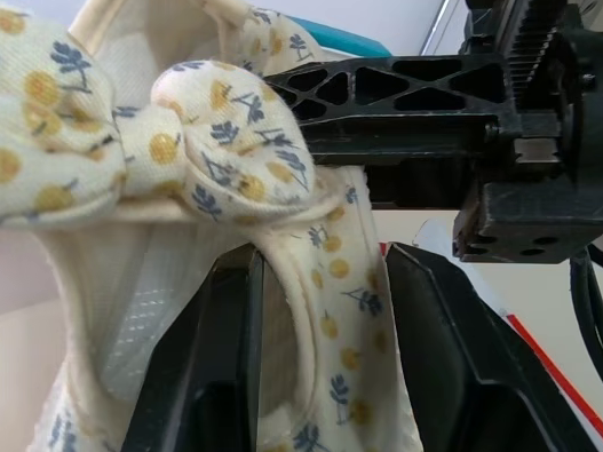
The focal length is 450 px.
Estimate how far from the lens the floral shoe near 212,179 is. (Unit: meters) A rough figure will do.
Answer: Around 0.07 m
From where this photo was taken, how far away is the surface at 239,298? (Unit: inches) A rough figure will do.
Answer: Around 3 in
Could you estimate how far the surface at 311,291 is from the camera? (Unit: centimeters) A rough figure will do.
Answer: Around 9 cm
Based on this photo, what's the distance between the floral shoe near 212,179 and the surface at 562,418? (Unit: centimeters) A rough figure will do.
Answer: Around 6 cm
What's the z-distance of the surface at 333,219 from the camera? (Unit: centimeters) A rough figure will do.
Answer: Around 10 cm
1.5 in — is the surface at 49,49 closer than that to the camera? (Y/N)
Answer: N
